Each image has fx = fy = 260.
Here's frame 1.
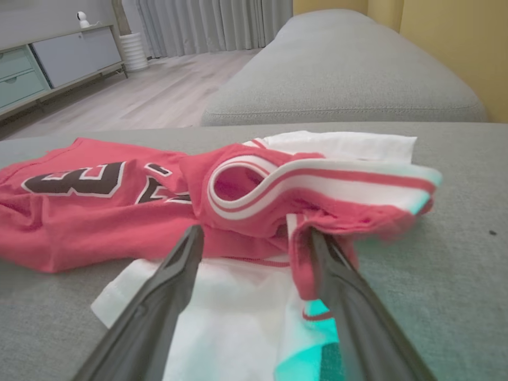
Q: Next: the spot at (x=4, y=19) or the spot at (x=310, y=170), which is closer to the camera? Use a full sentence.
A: Looking at the spot at (x=4, y=19) and the spot at (x=310, y=170), what sits nearer the lens is the spot at (x=310, y=170).
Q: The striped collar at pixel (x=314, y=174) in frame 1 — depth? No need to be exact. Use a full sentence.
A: From the look of it, the striped collar at pixel (x=314, y=174) in frame 1 is 11 cm from the camera.
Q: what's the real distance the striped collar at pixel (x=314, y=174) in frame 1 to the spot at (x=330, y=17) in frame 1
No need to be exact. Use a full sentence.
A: The real-world distance between the striped collar at pixel (x=314, y=174) in frame 1 and the spot at (x=330, y=17) in frame 1 is approximately 181 cm.
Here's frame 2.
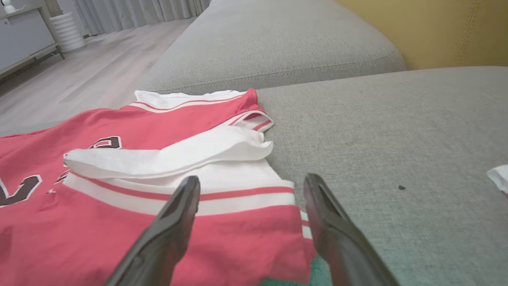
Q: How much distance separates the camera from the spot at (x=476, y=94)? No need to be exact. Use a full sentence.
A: The range from the camera to the spot at (x=476, y=94) is 26 cm.
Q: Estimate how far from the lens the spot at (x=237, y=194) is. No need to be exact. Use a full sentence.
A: The spot at (x=237, y=194) sits 14 cm from the camera.
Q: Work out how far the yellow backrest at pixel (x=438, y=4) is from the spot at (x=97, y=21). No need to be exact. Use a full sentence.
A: The distance of the yellow backrest at pixel (x=438, y=4) from the spot at (x=97, y=21) is about 390 cm.
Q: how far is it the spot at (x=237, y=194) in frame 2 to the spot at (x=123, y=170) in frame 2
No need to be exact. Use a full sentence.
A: Between the spot at (x=237, y=194) in frame 2 and the spot at (x=123, y=170) in frame 2, the distance is 8 cm.
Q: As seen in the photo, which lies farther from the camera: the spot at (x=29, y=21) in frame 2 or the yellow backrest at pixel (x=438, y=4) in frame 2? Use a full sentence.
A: Seen from the camera, of the spot at (x=29, y=21) in frame 2 and the yellow backrest at pixel (x=438, y=4) in frame 2 the further one is the spot at (x=29, y=21) in frame 2.
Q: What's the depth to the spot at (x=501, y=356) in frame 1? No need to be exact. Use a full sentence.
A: Relative to the camera, the spot at (x=501, y=356) in frame 1 sits at a depth of 10 cm.
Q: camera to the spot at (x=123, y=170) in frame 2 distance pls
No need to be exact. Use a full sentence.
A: The spot at (x=123, y=170) in frame 2 sits 16 cm from the camera.
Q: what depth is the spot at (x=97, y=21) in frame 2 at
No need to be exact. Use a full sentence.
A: The depth at the spot at (x=97, y=21) in frame 2 is 333 cm.
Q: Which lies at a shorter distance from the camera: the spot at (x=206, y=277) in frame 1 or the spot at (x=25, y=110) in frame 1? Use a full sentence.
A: Looking at the spot at (x=206, y=277) in frame 1 and the spot at (x=25, y=110) in frame 1, the camera sits closer to the spot at (x=206, y=277) in frame 1.
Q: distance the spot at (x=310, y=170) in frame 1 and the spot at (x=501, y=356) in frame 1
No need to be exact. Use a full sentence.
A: The actual distance between the spot at (x=310, y=170) in frame 1 and the spot at (x=501, y=356) in frame 1 is close to 12 cm.
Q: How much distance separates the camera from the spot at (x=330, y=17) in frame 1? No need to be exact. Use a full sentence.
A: Looking through the camera, the spot at (x=330, y=17) in frame 1 is about 157 cm away.
